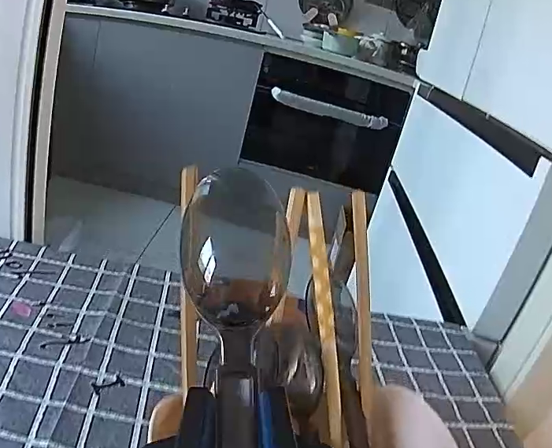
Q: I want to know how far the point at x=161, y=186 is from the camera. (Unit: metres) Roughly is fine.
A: 2.05 metres
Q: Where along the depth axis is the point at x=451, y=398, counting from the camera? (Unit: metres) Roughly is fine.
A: 0.47 metres
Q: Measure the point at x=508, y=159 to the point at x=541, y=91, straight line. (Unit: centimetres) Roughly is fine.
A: 12 centimetres
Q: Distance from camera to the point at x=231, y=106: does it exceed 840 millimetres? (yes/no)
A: Yes
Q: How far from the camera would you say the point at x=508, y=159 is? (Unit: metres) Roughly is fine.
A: 0.68 metres
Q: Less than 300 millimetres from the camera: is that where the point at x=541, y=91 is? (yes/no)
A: No
